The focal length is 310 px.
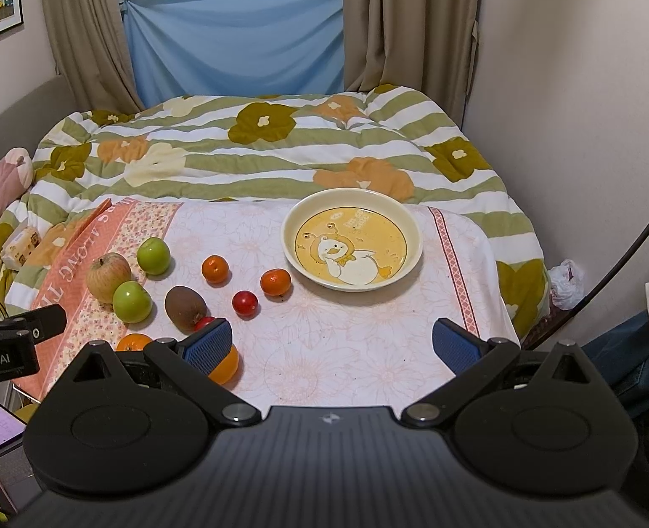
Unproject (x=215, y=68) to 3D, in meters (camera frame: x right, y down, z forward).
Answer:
(-0.571, -1.008, 1.330)

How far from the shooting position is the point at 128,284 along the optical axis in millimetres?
351

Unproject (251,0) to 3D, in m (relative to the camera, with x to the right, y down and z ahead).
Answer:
(-0.363, -1.260, 1.085)

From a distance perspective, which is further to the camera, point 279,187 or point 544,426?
point 279,187

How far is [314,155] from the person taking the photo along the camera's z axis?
36.55 inches

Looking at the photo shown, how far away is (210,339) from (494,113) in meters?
1.43

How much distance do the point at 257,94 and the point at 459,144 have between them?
3.538 ft

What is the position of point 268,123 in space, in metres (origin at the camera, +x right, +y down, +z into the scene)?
(-0.199, -0.492, 1.018)

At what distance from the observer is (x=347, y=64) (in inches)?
48.59

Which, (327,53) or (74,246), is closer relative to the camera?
(74,246)

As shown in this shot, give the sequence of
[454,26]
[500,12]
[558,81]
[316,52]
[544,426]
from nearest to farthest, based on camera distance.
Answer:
[544,426] → [558,81] → [500,12] → [454,26] → [316,52]

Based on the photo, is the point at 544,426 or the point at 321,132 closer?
the point at 544,426

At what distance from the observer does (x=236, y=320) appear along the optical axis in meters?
0.38

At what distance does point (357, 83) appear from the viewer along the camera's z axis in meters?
1.28

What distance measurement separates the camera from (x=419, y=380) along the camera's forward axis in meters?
0.33

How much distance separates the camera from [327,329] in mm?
375

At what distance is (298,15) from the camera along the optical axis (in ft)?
3.81

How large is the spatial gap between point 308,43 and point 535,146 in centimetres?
115.0

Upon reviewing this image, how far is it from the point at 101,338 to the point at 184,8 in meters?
1.59

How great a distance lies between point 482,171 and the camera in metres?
0.84

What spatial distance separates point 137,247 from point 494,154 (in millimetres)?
1350

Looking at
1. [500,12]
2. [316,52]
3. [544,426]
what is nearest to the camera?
[544,426]

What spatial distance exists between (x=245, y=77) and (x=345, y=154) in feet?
2.98
